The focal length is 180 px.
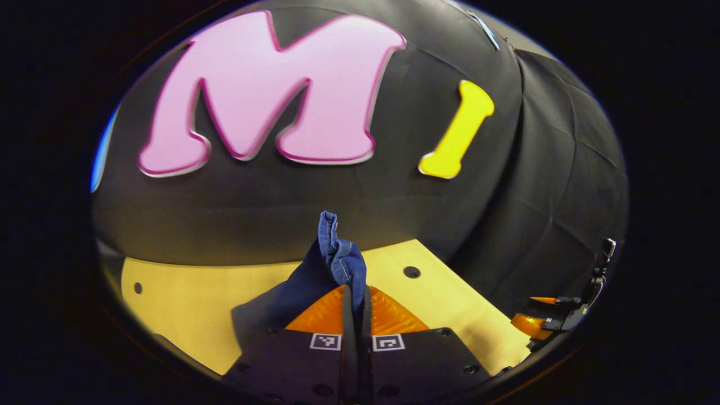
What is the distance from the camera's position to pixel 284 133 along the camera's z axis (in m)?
0.196

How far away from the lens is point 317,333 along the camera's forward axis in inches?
2.67

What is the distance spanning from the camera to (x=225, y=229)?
0.840 ft

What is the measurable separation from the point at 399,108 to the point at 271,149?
7.72 inches

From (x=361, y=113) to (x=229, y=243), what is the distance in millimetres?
354

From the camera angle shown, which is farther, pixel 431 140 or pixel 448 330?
pixel 431 140

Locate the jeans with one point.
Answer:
(338, 253)

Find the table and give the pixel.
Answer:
(185,293)

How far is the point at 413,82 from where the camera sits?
0.694 ft

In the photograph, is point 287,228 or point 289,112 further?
point 287,228

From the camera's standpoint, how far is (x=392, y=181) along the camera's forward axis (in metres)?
0.333

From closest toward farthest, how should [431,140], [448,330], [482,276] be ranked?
1. [448,330]
2. [431,140]
3. [482,276]

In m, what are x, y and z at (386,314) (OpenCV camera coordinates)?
(0.014, 0.077, 0.095)

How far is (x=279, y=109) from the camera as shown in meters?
0.171

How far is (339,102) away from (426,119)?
0.157m

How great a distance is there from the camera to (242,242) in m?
0.295

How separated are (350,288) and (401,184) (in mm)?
261

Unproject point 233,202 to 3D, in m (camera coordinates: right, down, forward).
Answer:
(-0.200, -0.007, 0.227)

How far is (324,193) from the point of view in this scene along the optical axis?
29.2cm
